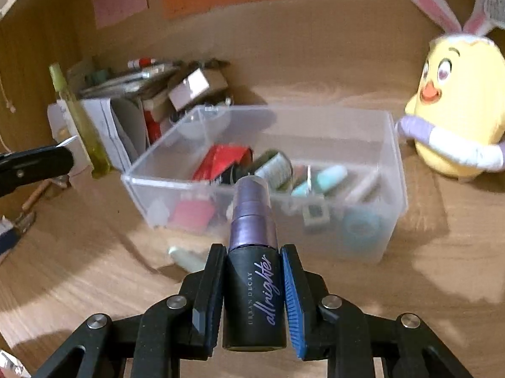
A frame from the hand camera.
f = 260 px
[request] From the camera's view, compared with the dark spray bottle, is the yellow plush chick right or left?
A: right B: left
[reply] A
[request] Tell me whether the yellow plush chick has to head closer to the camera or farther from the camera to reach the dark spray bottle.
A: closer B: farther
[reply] A
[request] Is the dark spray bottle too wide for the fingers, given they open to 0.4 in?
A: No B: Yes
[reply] B
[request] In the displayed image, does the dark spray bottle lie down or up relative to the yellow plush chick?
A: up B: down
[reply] B
